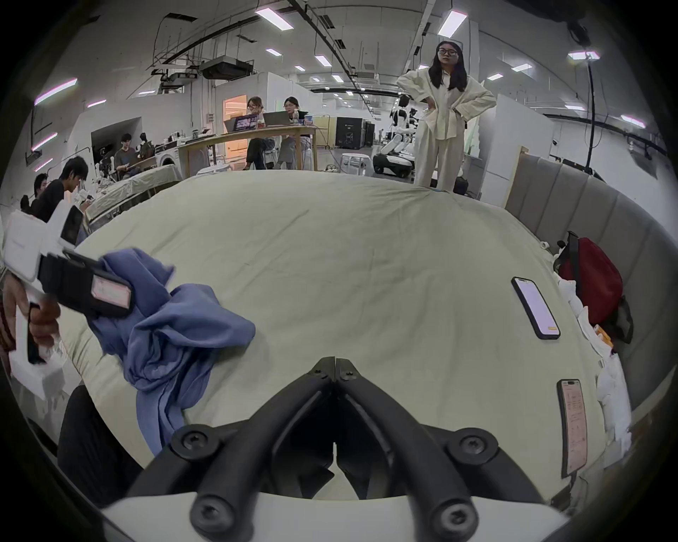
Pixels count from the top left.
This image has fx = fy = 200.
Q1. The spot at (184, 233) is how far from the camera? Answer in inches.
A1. Roughly 16.2 inches.

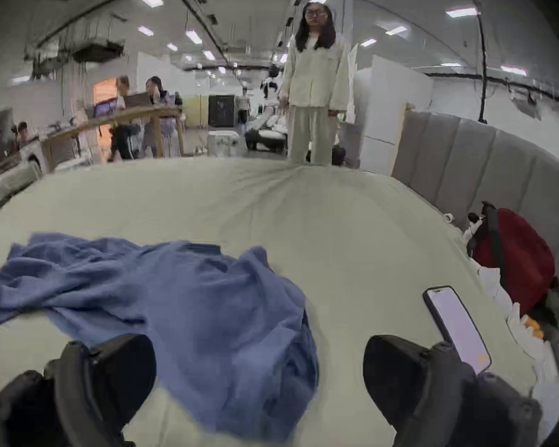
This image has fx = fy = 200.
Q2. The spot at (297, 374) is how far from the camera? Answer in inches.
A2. Roughly 5.4 inches.

